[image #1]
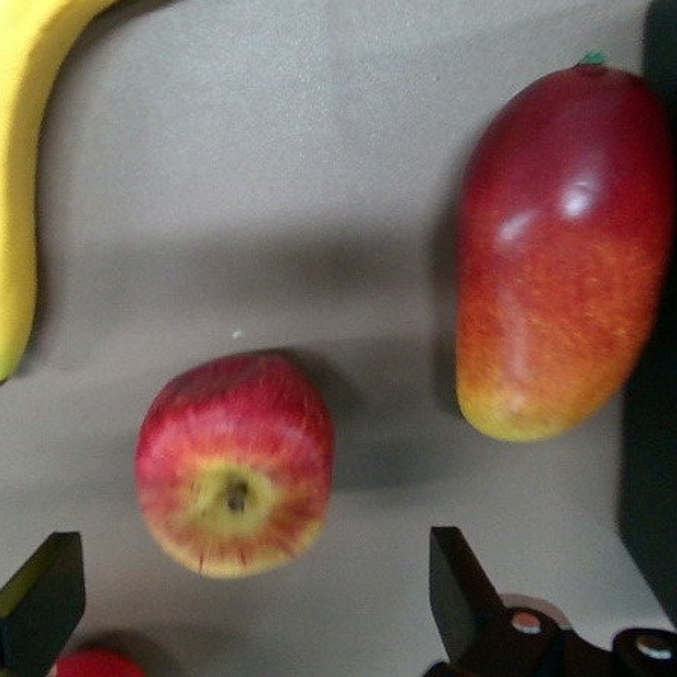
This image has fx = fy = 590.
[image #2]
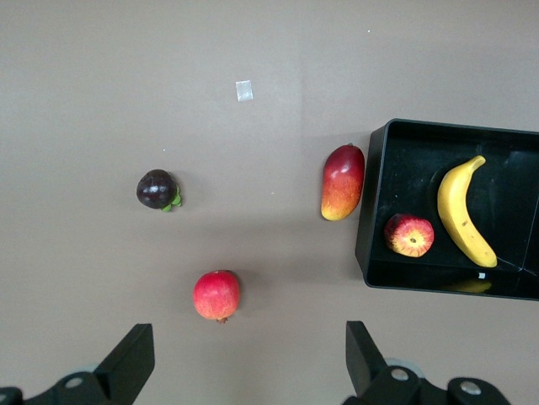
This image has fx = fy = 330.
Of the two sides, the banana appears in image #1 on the left.
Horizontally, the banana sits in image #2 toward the right.
